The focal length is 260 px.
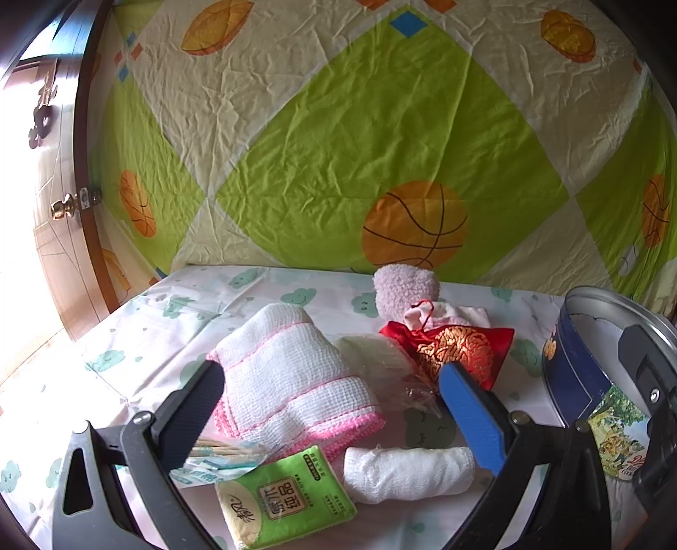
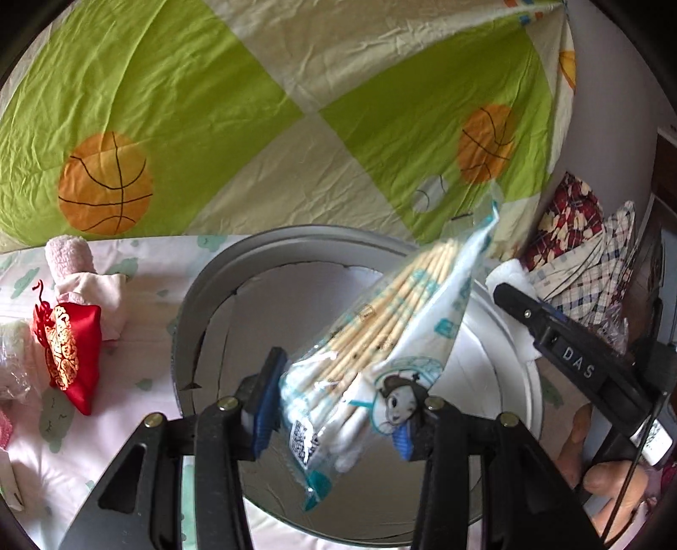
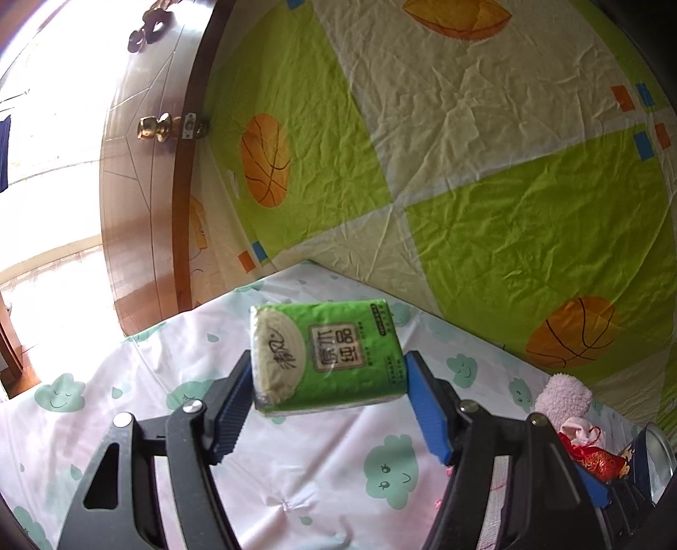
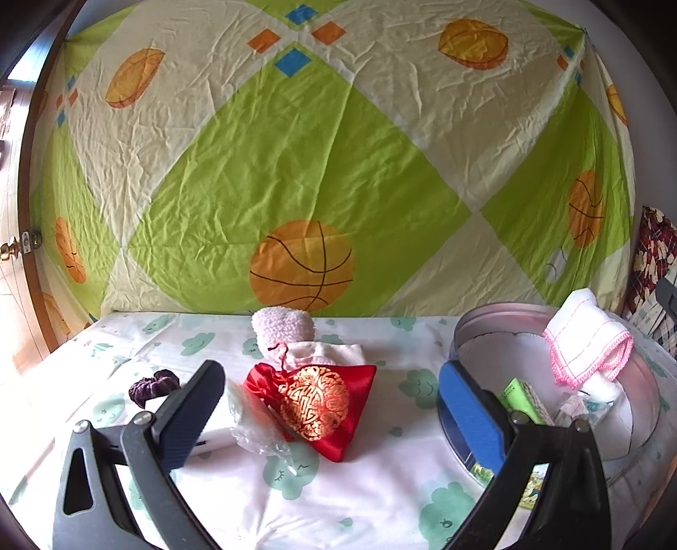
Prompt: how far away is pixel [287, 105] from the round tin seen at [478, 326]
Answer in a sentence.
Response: It's about 14.6 inches.

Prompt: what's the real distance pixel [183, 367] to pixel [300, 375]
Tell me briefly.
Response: Somewhere around 6.9 inches.

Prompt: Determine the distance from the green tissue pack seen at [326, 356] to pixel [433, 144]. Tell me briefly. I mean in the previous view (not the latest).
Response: About 10.9 inches.

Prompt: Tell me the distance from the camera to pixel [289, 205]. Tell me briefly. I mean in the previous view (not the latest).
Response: Around 16.1 inches.

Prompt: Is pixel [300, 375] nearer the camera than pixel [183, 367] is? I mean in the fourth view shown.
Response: Yes

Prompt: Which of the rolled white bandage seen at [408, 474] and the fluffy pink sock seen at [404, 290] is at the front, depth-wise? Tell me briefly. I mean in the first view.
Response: The rolled white bandage.

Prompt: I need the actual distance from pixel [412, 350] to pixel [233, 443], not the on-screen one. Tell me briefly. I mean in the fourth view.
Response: Roughly 9.4 inches in a straight line.

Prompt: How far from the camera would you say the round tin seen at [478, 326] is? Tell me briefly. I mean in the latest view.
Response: Estimated at 11.3 inches.

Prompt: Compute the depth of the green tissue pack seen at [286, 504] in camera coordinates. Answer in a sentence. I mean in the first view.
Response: The green tissue pack seen at [286, 504] sits about 4.0 inches away.

